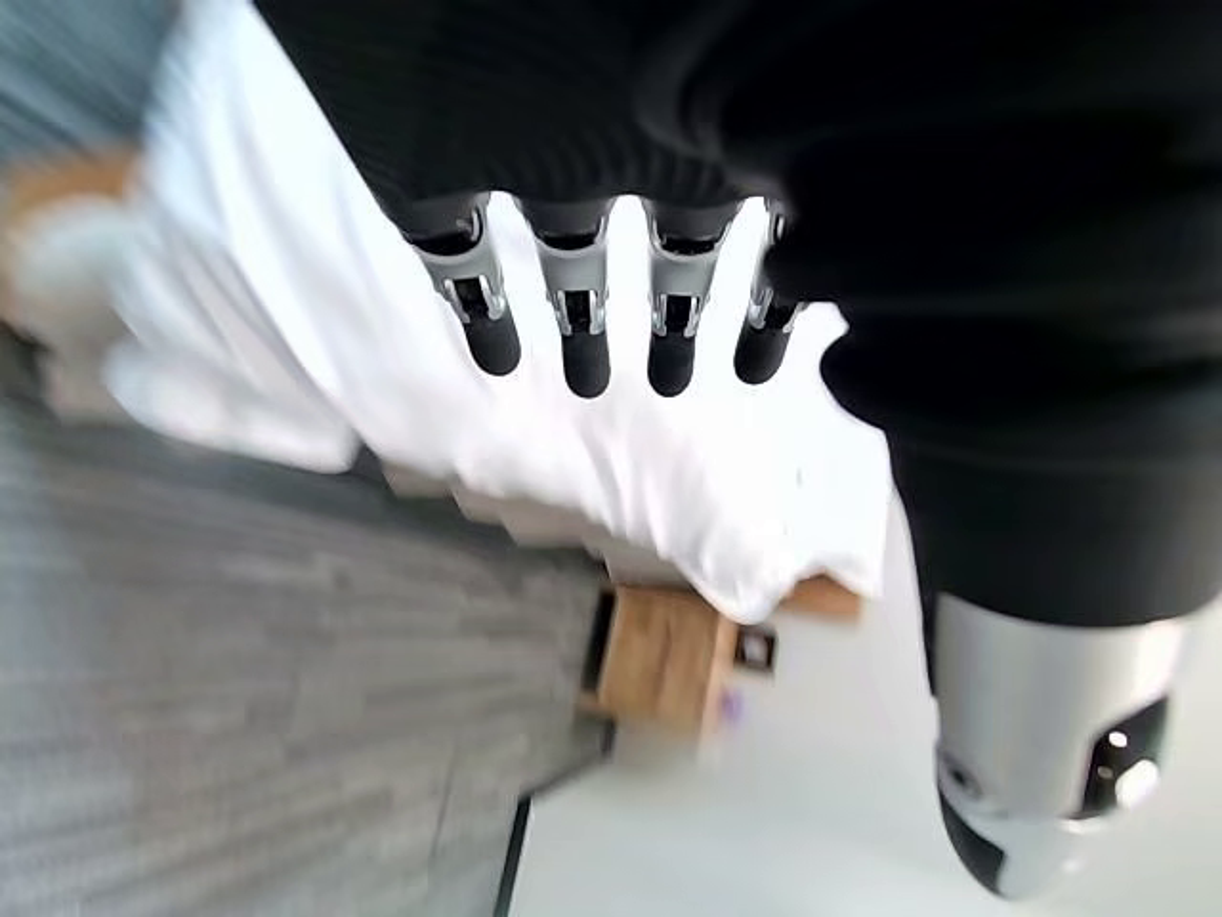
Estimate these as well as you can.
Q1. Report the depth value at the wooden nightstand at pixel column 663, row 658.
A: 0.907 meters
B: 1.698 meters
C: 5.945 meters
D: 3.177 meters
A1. B

